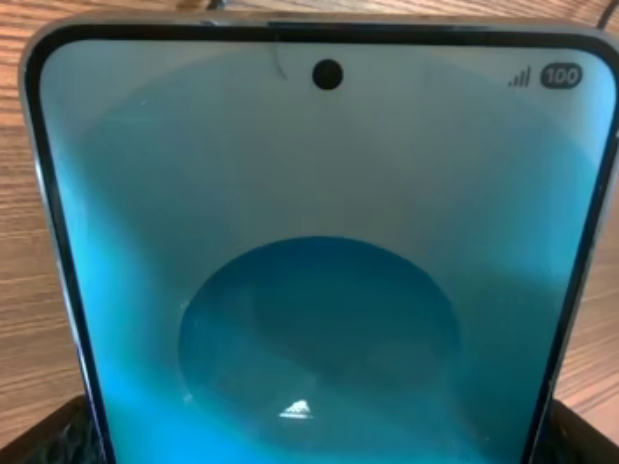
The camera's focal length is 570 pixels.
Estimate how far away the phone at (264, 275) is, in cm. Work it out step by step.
Physical size ≈ 7.0 cm
Edge pixels: (62, 275), (584, 275)
Size in the image = 584 - 62 = 522 px
Depth = focal length × physical size / size in the image = 570 × 7.0 / 522 = 7.6 cm
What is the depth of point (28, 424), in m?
0.184
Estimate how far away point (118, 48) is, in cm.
6.4
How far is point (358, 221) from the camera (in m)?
0.072
